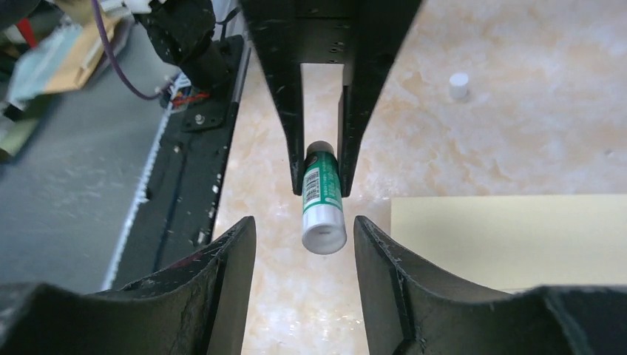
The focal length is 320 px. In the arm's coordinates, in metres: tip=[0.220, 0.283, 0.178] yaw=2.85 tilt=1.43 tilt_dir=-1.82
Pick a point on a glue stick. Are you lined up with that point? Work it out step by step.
Glue stick: pixel (323, 212)
Where the gripper would land if lowered vertically: (305, 223)
Offset right in the picture ≈ 0.010 m
Offset up in the picture ≈ 0.001 m
Picture right, in the arm's axes = (cos(yaw), sin(yaw)) = (cos(2.85), sin(2.85)) = (-0.958, 0.287)
Picture up, in the arm's axes = (-sin(yaw), cos(yaw)) = (-0.287, -0.958)
Move = offset right × picture right + offset up × picture up = 0.010 × (-0.958, 0.287) + 0.001 × (-0.287, -0.958) = (-0.010, 0.002) m
New position = tip + move = (0.220, 0.283) + (-0.010, 0.002) = (0.210, 0.285) m
Distance to move = √((-0.010)² + 0.002²) = 0.010 m
Lined up (within 0.02 m)? 0.010 < 0.02, so yes
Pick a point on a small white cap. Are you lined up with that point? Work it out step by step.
Small white cap: pixel (458, 81)
Where the gripper would land if lowered vertically: (305, 223)
Offset right in the picture ≈ 0.131 m
Offset up in the picture ≈ 0.214 m
Picture right, in the arm's axes = (cos(yaw), sin(yaw)) = (cos(2.85), sin(2.85)) = (-0.958, 0.287)
Picture up, in the arm's axes = (-sin(yaw), cos(yaw)) = (-0.287, -0.958)
Move = offset right × picture right + offset up × picture up = 0.131 × (-0.958, 0.287) + 0.214 × (-0.287, -0.958) = (-0.187, -0.167) m
New position = tip + move = (0.220, 0.283) + (-0.187, -0.167) = (0.033, 0.116) m
Distance to move = √((-0.187)² + (-0.167)²) = 0.251 m
Lined up (within 0.02 m)? 0.251 ≥ 0.02, so no
